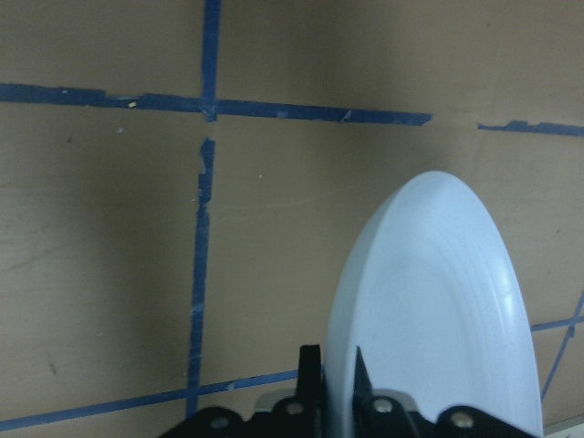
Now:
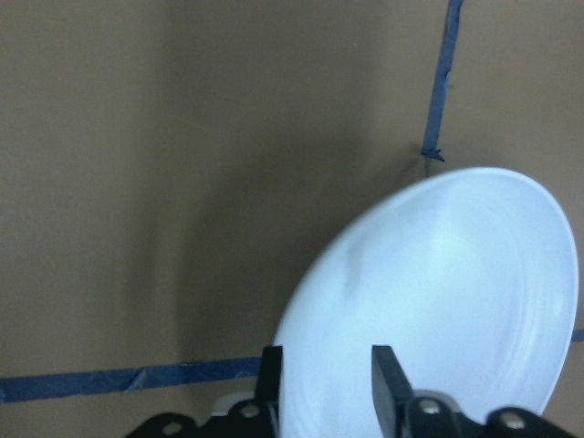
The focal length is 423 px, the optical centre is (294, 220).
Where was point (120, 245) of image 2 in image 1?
[343, 31]
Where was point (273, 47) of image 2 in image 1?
out of view
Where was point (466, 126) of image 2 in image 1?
out of view
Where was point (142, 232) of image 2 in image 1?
[354, 24]
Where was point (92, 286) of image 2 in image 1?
[328, 56]
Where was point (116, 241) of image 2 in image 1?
[341, 29]
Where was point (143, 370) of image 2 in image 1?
[348, 111]
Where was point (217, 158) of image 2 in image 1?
out of view
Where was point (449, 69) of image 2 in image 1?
out of view
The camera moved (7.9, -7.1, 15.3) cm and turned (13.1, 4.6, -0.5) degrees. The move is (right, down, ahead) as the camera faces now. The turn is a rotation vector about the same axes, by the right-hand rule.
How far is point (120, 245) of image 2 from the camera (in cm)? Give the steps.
In image 1: (343, 31)
Lens distortion: small
With the camera's turn undone = (343, 31) rotated by (-13.1, -4.6, 0.5) degrees = (308, 139)
Shift in x = 308 - 120 = 188 px
Pixels from centre = 308 - 294 = 14 px
Depth = (focal length × move right - pixels from centre × move ahead) / shift = (423 × 7.9 - 14 × 15.3) / 188 = (3341.7 - 214.2) / 188 = 3127.5 / 188 = 16.6 cm
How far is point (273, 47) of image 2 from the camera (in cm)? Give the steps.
In image 1: out of view, so can't triangulate
Depth by eye ≈ 18.2 cm
